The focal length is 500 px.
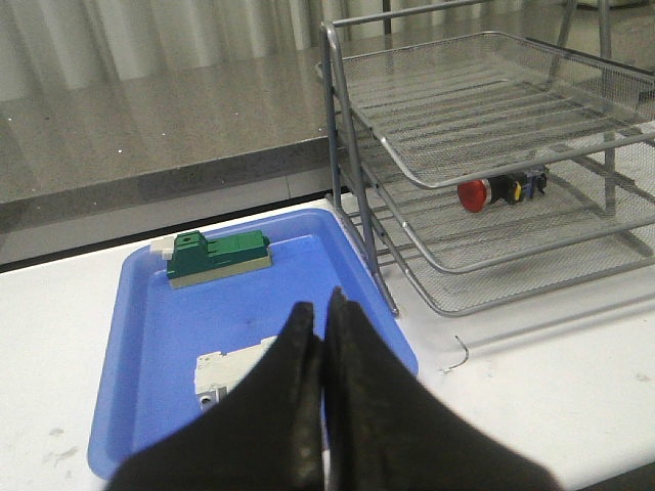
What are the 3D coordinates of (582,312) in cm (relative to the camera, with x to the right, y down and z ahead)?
(23.7, 8.3, 47.0)

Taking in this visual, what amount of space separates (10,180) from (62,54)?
1.898 ft

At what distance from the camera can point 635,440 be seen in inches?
14.01

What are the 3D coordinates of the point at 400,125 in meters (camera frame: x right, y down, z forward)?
(0.077, -0.104, 0.533)

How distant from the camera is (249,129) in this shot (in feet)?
2.498

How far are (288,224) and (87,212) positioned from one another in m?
0.268

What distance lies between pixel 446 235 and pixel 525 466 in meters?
0.540

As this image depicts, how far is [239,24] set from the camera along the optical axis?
1.209 metres

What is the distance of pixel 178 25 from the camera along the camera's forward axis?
1.178 m

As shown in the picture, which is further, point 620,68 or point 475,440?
point 620,68

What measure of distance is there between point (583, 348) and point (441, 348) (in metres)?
0.118

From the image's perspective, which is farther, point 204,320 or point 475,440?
point 204,320

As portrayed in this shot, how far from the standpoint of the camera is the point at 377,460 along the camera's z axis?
2.48 inches

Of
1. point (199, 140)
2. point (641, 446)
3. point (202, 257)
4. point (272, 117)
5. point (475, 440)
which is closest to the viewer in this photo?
point (475, 440)

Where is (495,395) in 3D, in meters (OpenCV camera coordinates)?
(0.134, 0.138, 0.404)

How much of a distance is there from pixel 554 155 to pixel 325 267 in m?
0.272

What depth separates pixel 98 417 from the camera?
40.0cm

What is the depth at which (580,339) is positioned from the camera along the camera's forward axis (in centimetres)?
44.2

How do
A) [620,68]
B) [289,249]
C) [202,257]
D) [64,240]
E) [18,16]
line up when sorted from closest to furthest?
[620,68] < [202,257] < [289,249] < [64,240] < [18,16]

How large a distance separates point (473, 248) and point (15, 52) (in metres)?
1.098

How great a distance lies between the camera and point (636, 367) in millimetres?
408

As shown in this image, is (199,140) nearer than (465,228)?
No

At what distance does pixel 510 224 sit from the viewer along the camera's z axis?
0.594m
